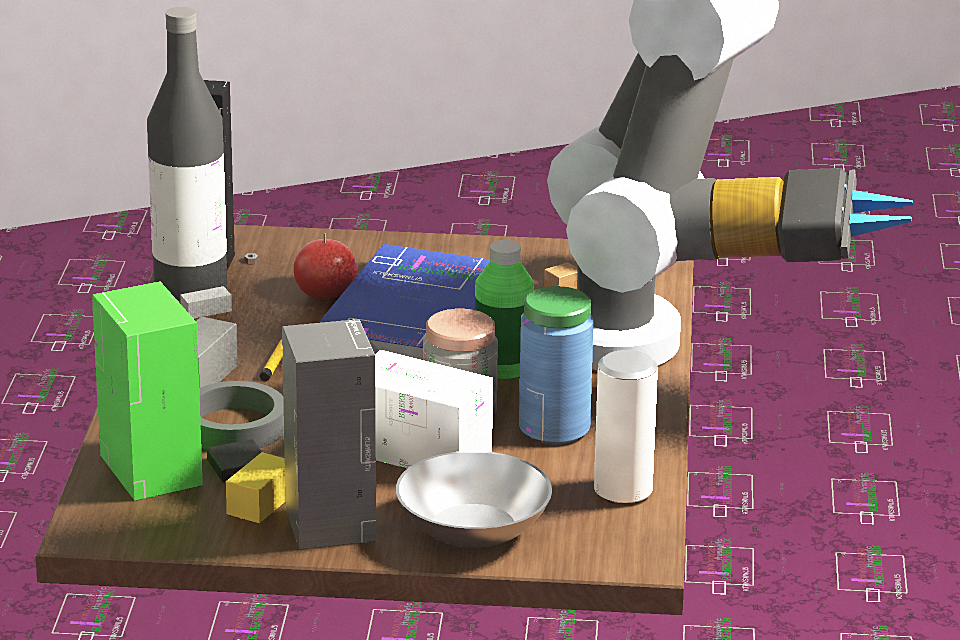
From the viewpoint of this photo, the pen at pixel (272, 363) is 2.9 meters away.
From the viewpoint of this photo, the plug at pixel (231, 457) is 2.7 meters away.
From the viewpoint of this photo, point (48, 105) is 5.3 meters away.
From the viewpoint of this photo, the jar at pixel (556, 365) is 2.7 meters away.
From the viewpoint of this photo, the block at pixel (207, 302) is 3.0 meters away.
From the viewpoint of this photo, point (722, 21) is 2.7 meters away.
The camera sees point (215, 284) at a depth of 3.0 meters.
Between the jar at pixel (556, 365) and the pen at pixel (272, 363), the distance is 0.3 meters.
